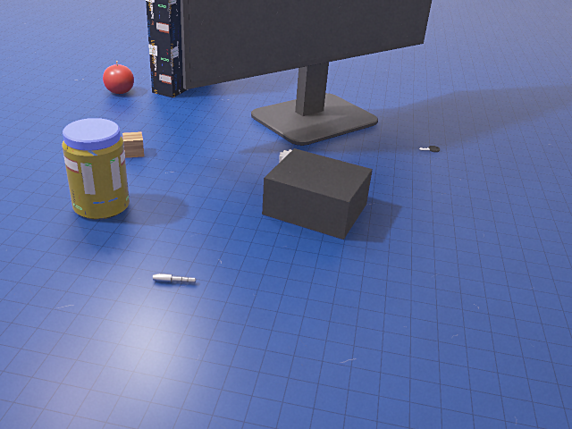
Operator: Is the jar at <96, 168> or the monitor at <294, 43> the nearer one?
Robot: jar
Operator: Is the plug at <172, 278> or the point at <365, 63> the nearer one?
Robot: plug at <172, 278>
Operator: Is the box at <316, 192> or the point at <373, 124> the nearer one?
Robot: box at <316, 192>
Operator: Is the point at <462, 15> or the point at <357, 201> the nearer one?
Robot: point at <357, 201>
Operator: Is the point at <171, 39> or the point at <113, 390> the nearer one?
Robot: point at <113, 390>
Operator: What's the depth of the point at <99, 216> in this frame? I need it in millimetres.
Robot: 797
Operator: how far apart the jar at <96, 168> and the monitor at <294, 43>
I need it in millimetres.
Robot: 447
